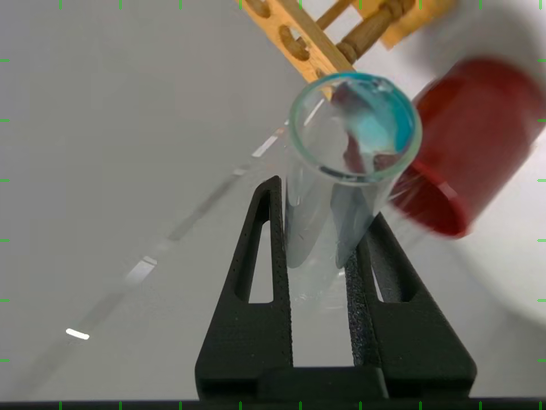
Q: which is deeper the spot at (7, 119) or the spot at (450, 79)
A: spot at (7, 119)
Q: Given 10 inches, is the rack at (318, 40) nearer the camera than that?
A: yep
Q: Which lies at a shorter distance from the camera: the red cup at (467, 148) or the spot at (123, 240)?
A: red cup at (467, 148)
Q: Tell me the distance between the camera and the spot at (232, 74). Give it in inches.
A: 15.5
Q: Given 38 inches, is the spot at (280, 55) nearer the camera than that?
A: yep
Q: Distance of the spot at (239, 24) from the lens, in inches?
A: 15.4
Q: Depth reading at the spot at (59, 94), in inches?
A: 14.1
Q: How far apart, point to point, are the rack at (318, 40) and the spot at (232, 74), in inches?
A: 8.9
